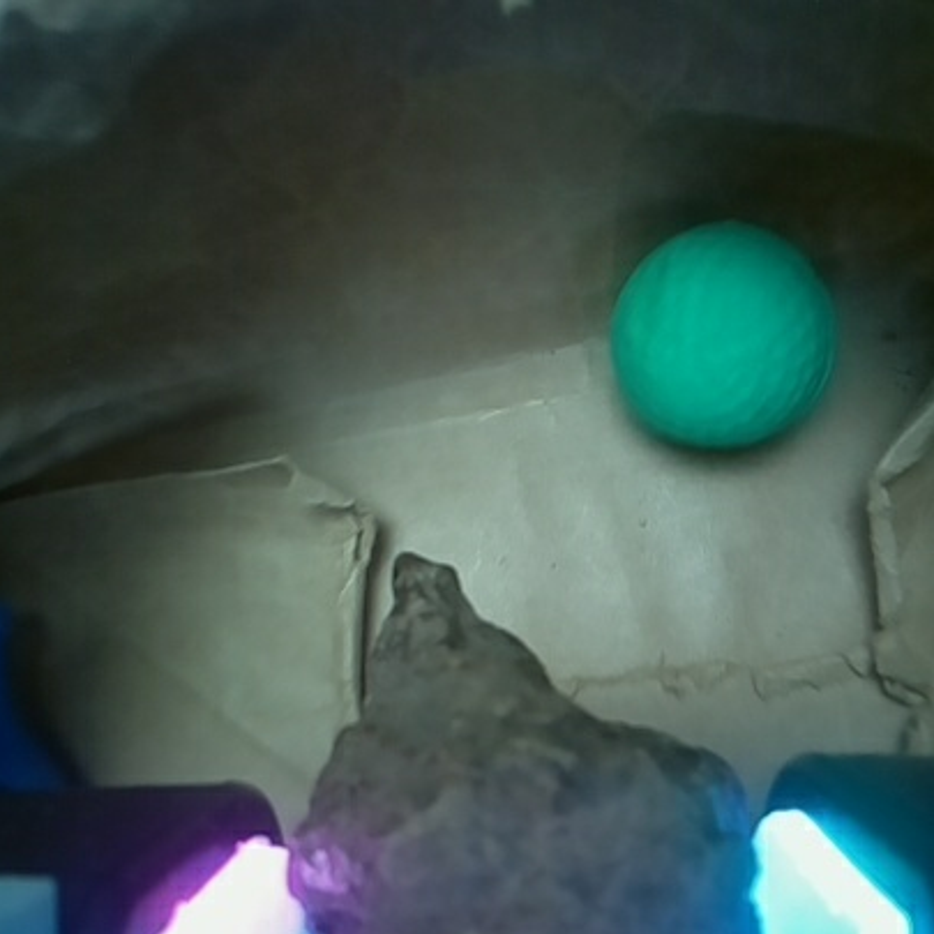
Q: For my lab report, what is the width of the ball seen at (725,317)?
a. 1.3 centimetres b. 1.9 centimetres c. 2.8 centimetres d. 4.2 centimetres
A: d
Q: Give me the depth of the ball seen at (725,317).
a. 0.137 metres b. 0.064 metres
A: a
